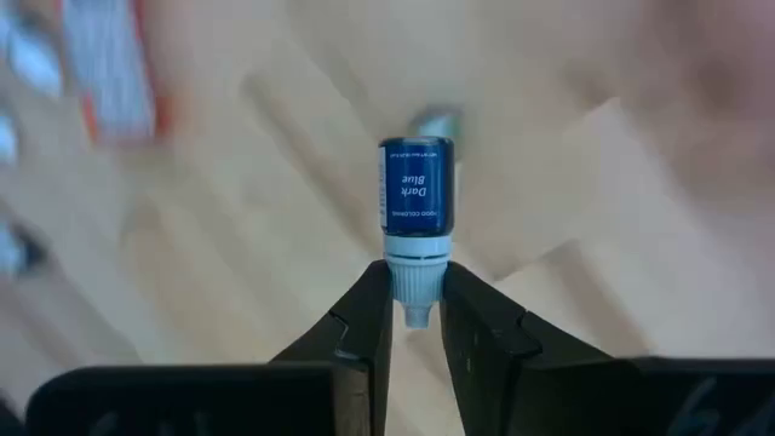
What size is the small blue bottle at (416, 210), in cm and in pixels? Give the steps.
Real size: about 4.8 cm
Endpoints: (416, 137), (416, 327)
Apparent size = 327 - 137 = 190 px
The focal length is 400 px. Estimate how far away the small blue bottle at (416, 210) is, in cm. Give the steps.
Depth = focal length * real size / apparent size = 400 * 4.8 / 190 = 10.1 cm
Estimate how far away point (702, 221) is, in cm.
16.6
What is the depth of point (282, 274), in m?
0.219
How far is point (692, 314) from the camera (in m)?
0.177
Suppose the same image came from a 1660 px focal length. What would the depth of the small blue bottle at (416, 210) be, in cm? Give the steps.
Depth = focal length * real size / apparent size = 1660 * 4.8 / 190 = 41.9 cm
